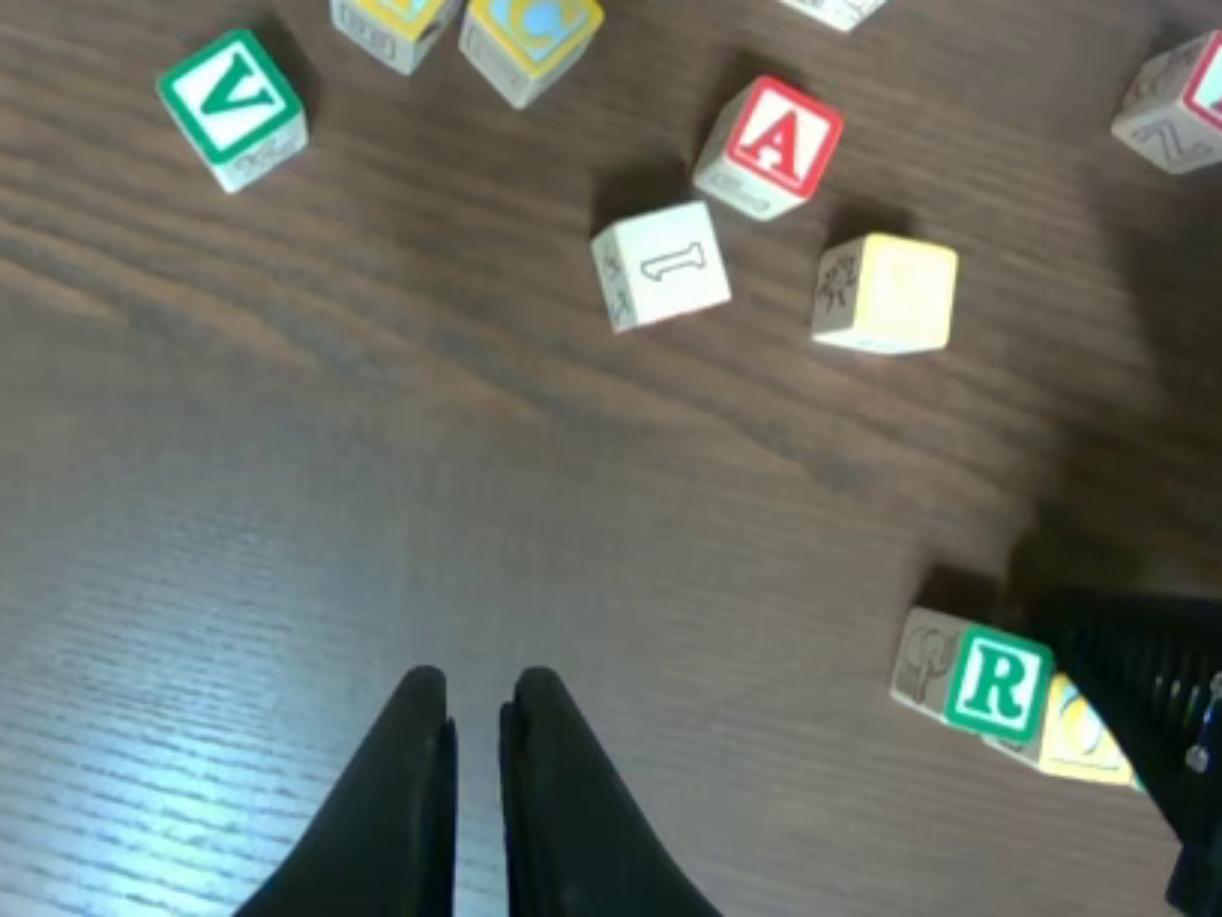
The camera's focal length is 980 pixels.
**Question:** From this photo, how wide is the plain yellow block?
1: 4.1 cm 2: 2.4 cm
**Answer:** 1

